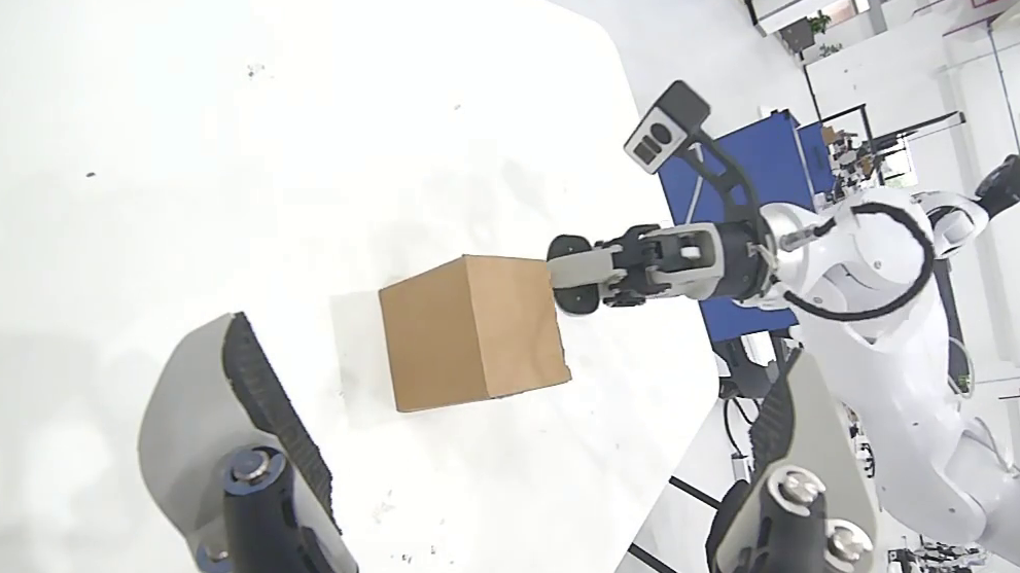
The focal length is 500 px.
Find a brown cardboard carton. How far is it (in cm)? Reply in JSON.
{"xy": [470, 329], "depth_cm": 26.9}
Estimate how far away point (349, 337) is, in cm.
29.6
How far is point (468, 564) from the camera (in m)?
0.332
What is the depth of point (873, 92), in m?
5.415
